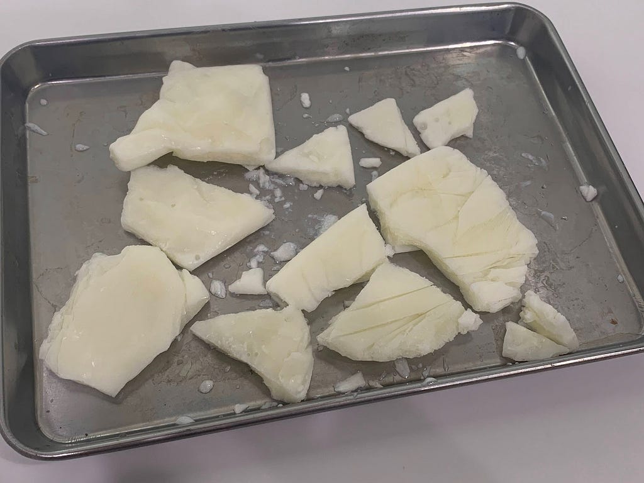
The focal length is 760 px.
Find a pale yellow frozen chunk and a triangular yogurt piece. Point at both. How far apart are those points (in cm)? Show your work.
Pale yellow frozen chunk: pixel (456, 224), depth ~ 49.5 cm
Triangular yogurt piece: pixel (397, 318), depth ~ 46.0 cm
Difference in the image plane ~ 7.2 cm
Depth difference = 49.5 - 46.0 = 3.5 cm
Total distance = sqrt(difference in the image plane**2 + depth difference**2) = sqrt(7.2**2 + 3.5**2) = 8.0 cm
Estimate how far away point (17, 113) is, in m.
0.528
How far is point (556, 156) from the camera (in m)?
0.550
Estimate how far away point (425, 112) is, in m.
0.550
